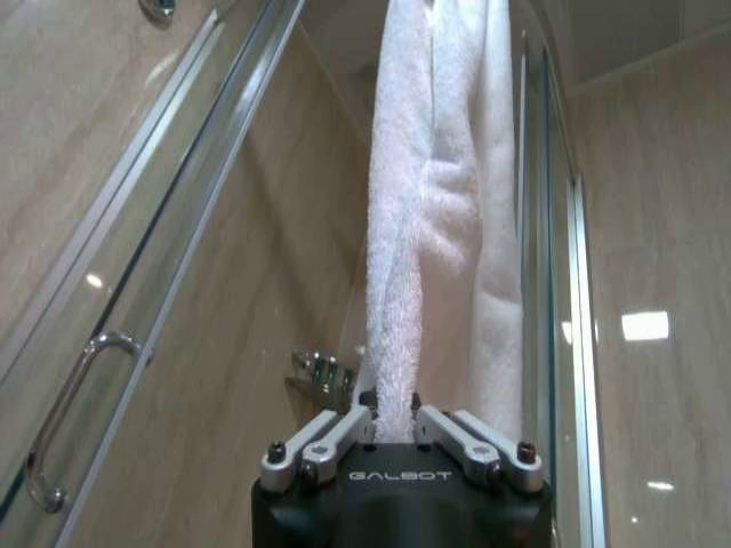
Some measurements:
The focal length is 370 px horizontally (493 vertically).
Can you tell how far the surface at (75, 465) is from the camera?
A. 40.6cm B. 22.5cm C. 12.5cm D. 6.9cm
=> A.
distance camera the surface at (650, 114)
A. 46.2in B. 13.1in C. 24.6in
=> A.
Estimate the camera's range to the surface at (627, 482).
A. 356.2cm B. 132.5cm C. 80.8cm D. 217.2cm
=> C.
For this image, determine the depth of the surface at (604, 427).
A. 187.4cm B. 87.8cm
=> B.
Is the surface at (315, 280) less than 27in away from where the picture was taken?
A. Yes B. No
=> B.
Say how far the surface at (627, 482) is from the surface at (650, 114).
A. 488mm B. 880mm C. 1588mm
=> B.
